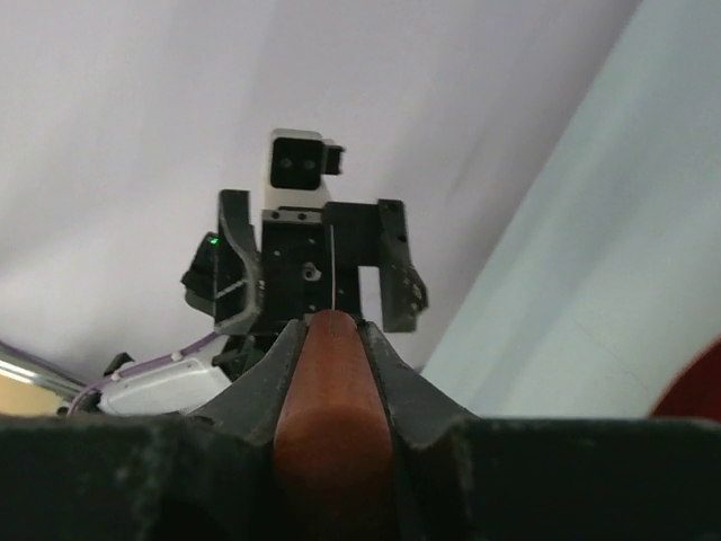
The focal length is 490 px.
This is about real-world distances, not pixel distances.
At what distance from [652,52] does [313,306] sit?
500 mm

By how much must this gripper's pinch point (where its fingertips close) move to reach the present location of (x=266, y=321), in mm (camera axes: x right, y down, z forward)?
(-57, 17, 180)

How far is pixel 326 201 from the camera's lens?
1.262 ft

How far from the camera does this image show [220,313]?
30.8cm

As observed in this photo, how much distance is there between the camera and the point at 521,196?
2.611 ft

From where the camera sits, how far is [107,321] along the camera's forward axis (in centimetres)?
88.5

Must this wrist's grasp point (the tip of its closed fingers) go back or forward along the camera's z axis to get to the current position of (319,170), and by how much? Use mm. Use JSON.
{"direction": "forward", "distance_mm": 231}

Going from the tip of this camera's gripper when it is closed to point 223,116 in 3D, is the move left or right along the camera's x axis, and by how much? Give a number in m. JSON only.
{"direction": "left", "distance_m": 0.204}

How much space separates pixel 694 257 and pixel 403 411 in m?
0.399

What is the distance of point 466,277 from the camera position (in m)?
0.853

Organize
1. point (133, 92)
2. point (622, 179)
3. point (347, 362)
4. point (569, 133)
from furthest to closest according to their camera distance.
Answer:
point (133, 92) → point (569, 133) → point (622, 179) → point (347, 362)

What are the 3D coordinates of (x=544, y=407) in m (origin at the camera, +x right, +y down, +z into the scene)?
(0.181, 0.135, 0.485)

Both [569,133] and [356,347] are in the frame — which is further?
[569,133]

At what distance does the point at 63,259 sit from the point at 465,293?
28.23 inches

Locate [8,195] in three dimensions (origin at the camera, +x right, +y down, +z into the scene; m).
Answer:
(-0.596, -0.127, 0.784)

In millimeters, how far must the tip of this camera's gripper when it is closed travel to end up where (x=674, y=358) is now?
326

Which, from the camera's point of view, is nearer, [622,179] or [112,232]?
[622,179]

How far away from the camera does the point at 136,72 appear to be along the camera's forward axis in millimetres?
709

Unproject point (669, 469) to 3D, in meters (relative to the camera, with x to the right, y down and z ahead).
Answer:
(0.021, 0.013, 0.033)

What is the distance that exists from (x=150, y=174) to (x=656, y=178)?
0.696 meters

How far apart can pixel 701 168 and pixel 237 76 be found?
594 mm

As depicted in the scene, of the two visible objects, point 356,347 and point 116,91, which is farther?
point 116,91

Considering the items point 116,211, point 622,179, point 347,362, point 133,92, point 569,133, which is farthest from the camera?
point 116,211

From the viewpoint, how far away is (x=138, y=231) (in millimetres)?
814

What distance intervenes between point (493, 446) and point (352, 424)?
3.5cm

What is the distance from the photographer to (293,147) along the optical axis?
367 mm

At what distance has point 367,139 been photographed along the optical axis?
756 mm
